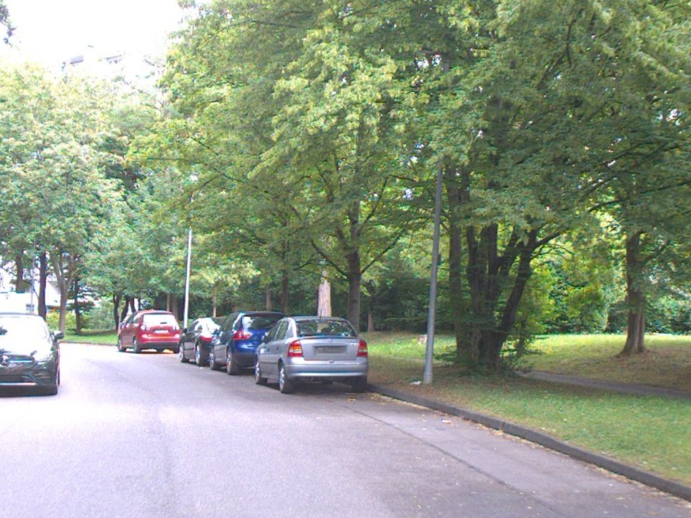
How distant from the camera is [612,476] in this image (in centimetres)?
1132

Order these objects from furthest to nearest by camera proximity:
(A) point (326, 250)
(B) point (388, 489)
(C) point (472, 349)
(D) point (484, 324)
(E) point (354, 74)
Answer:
1. (A) point (326, 250)
2. (C) point (472, 349)
3. (D) point (484, 324)
4. (E) point (354, 74)
5. (B) point (388, 489)

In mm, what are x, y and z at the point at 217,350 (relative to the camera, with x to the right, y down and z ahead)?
(-3386, 2296, 30860)

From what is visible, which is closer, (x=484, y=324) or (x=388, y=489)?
(x=388, y=489)

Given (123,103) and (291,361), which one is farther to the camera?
(123,103)

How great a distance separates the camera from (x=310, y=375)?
22029mm

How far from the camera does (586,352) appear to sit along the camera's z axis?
121 ft

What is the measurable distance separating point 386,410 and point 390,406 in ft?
3.66

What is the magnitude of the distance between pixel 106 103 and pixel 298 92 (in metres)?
55.1

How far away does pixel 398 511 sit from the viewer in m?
9.07

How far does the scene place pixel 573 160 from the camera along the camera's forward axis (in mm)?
19715

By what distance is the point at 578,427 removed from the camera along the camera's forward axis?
46.0ft

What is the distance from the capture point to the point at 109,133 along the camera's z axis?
72904mm

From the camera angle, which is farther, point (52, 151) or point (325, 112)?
point (52, 151)

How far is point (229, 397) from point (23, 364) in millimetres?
3768

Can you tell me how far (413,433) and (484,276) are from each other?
31.5 feet

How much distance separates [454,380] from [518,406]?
247 inches

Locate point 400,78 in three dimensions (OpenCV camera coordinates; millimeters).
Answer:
(917, -2911, 20130)

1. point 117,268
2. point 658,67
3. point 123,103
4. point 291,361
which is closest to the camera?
point 658,67

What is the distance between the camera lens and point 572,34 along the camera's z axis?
19.9 meters

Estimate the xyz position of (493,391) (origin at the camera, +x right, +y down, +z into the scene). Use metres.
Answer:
(2.45, 2.10, 19.58)

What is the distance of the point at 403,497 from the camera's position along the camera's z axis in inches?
383

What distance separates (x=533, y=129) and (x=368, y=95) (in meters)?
5.96
